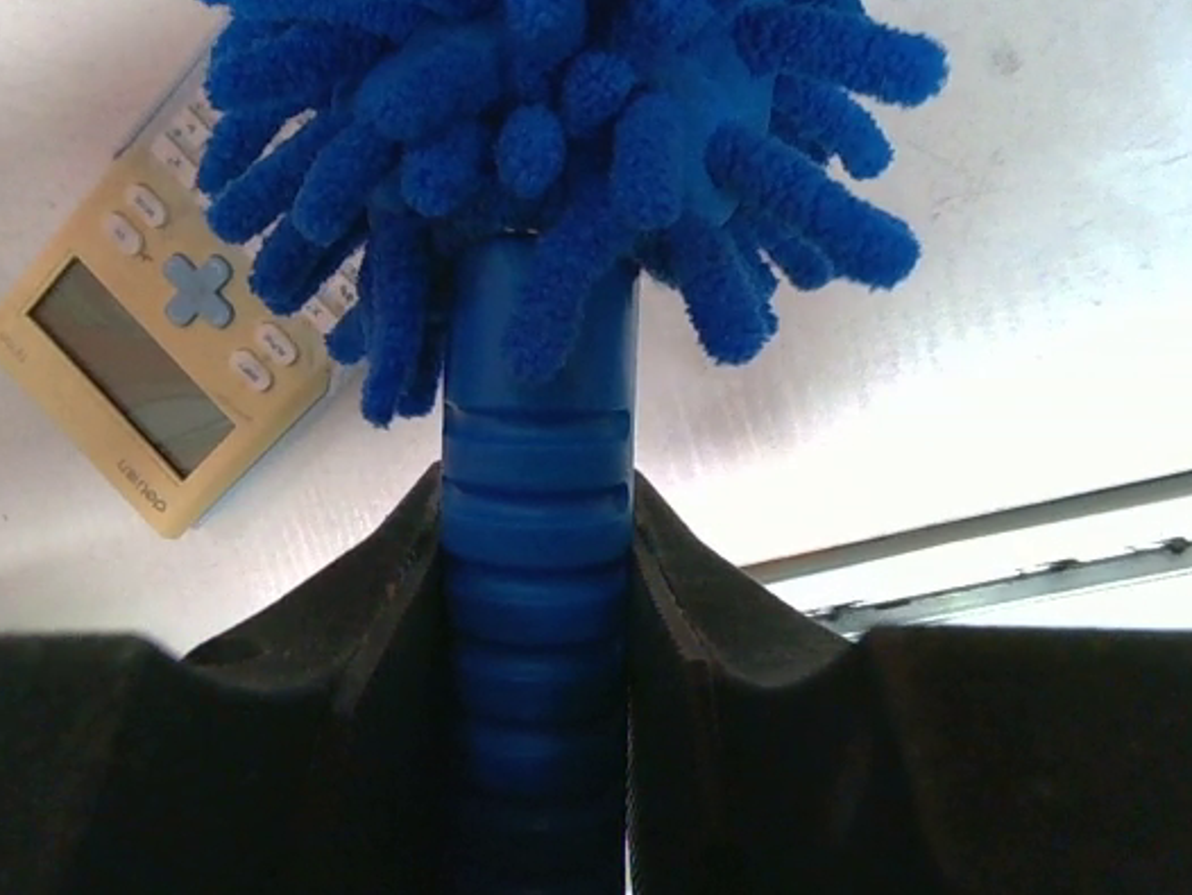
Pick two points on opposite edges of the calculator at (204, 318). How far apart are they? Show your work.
True span ≈ 7.6 cm
Edge pixels: (88, 197), (300, 417)
Span in the image = √((300 - 88)² + (417 - 197)²) = 306 px
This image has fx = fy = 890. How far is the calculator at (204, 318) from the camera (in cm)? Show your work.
Distance from the camera = focal length × true span / span in the image = 890 × 7.6 / 306 = 22.1 cm
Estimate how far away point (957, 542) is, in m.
0.216
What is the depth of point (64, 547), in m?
0.258
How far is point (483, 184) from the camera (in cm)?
10.1
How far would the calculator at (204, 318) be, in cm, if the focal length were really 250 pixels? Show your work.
Distance from the camera = focal length × true span / span in the image = 250 × 7.6 / 306 = 6.2 cm
